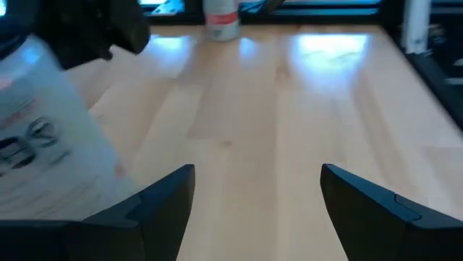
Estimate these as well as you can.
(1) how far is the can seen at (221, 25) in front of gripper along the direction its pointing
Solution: 13.3 inches
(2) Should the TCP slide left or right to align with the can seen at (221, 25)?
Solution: left
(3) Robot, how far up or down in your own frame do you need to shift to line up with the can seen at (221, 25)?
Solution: 3.6 inches up
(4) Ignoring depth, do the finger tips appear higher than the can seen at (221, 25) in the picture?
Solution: no
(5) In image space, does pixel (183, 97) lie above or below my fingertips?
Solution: above
